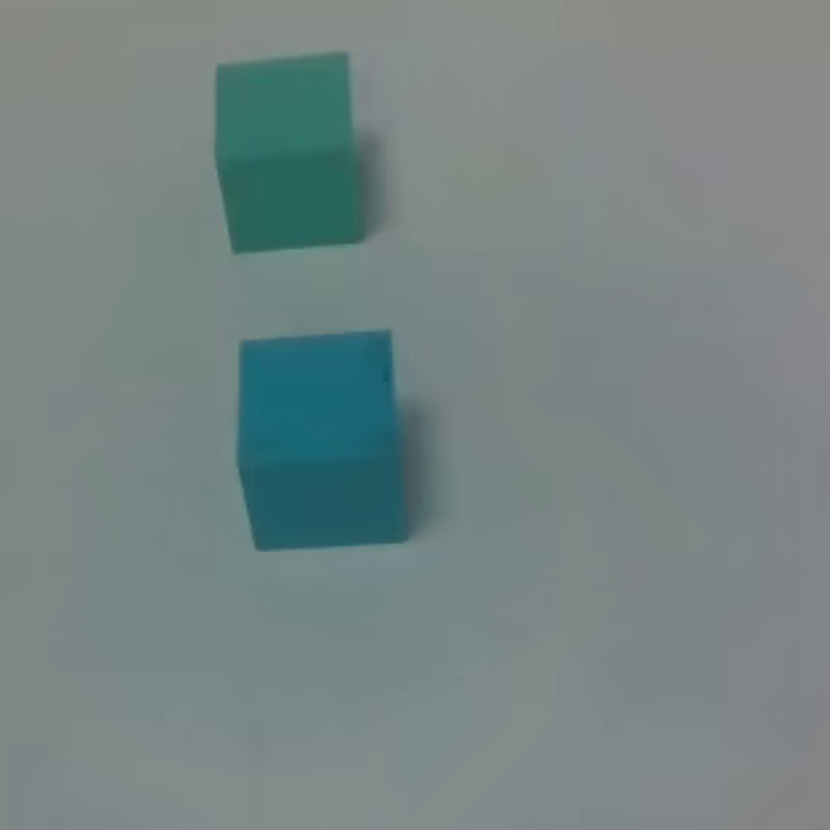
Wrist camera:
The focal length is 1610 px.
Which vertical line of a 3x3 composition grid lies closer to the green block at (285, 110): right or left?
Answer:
Left.
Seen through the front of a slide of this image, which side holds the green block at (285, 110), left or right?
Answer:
Left.
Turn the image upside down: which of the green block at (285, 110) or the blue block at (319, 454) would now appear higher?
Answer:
The blue block.
